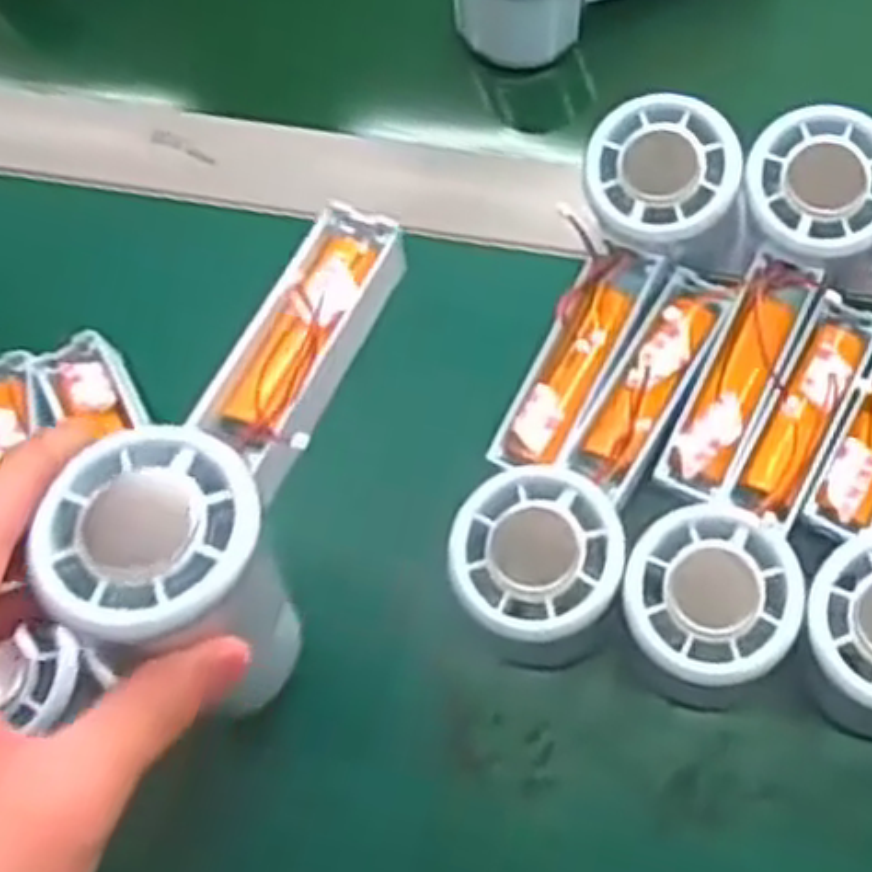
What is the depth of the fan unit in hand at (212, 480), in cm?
37.0
